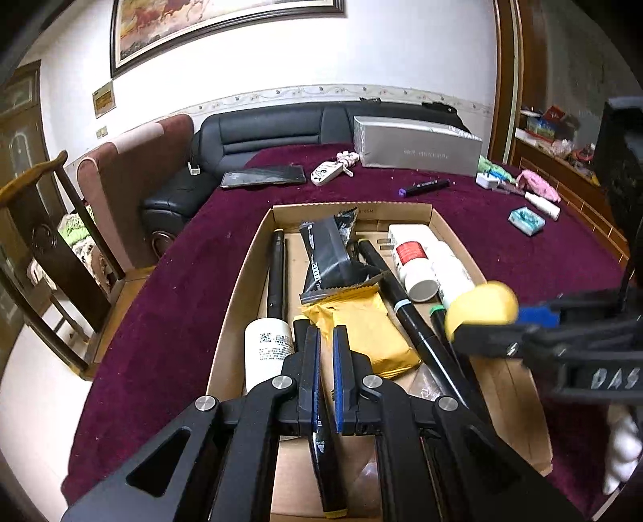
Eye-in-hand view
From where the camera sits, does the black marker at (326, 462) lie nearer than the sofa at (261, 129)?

yes

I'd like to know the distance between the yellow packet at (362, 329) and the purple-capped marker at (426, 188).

33.8 cm

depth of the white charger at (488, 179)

42.0 cm

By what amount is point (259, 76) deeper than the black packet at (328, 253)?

102.0 cm

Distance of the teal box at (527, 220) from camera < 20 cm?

no

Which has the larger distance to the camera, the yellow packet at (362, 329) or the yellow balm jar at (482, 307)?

the yellow packet

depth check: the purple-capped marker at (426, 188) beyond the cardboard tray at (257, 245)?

yes

